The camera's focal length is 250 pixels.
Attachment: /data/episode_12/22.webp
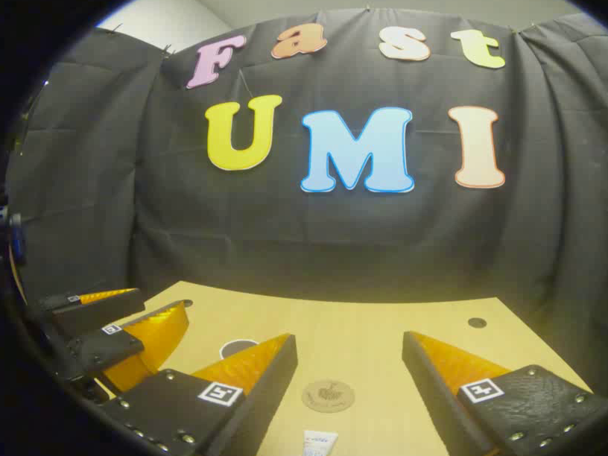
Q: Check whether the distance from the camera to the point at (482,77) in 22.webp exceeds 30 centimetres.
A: Yes.
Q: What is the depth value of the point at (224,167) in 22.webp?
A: ~85.0 centimetres.
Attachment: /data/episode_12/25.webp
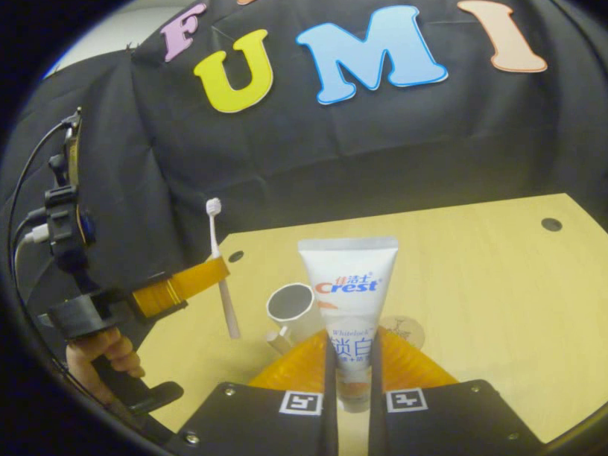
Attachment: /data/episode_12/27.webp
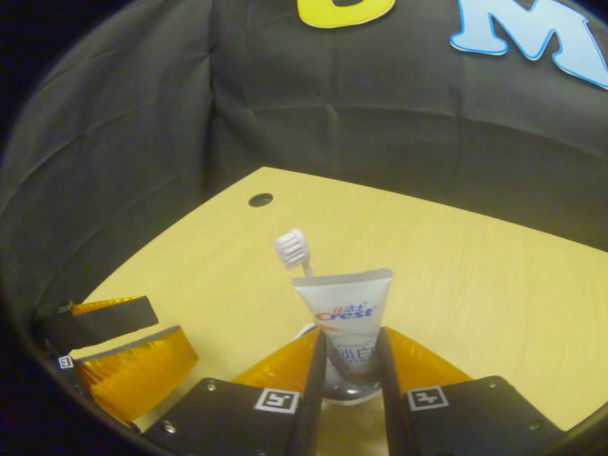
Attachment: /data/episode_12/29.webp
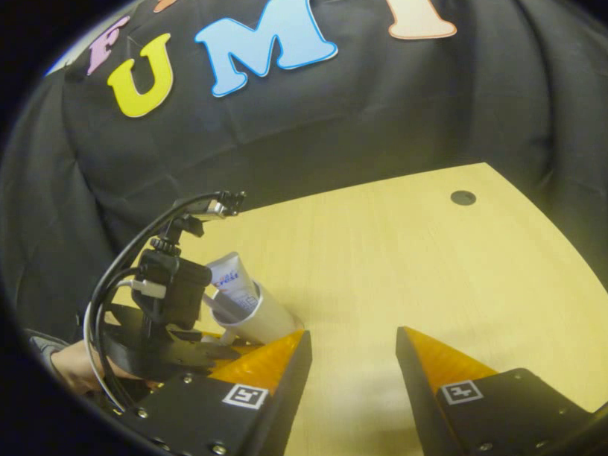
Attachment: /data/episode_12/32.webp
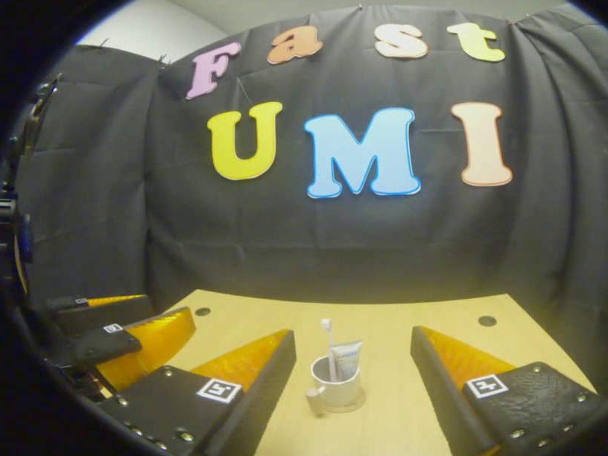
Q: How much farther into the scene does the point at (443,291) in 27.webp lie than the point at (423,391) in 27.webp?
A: ~20.0 centimetres.
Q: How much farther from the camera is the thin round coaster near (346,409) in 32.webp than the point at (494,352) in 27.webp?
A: 13.7 centimetres.
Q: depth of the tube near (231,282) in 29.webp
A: ~24.0 centimetres.
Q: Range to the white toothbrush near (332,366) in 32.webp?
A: ~30.5 centimetres.
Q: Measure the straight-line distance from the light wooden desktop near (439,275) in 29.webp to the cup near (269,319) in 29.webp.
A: ~25.5 centimetres.
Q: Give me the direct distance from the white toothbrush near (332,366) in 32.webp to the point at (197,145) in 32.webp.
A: ~98.9 centimetres.
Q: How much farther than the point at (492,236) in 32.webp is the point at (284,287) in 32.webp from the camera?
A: ~29.9 centimetres.
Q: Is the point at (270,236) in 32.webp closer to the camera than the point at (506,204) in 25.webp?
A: No.
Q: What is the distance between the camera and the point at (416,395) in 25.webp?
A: ~5.7 centimetres.
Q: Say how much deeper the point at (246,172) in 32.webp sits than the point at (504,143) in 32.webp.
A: ~32.8 centimetres.
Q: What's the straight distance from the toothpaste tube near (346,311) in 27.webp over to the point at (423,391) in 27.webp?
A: ~5.9 centimetres.
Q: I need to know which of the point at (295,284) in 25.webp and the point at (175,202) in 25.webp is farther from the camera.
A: The point at (175,202) in 25.webp.
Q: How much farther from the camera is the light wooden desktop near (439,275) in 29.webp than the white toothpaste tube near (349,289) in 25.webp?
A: 21.1 centimetres.
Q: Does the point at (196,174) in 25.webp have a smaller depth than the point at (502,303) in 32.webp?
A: No.
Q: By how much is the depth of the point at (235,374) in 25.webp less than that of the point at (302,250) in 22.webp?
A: 48.5 centimetres.
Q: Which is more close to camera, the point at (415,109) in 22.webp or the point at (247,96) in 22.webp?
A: The point at (415,109) in 22.webp.
